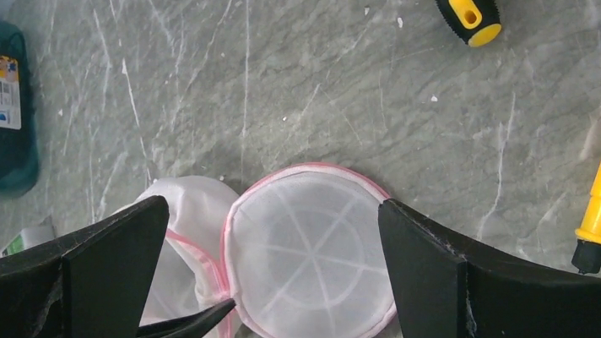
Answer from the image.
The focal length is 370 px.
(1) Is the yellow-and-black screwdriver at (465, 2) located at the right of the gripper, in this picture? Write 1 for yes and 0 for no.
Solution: 1
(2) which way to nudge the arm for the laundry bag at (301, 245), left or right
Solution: right
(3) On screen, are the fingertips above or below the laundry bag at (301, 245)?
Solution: above
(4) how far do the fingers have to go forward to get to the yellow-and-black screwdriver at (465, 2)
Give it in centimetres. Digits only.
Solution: 15
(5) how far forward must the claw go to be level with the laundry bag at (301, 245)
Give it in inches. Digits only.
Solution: 3
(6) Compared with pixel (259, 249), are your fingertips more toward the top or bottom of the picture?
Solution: top
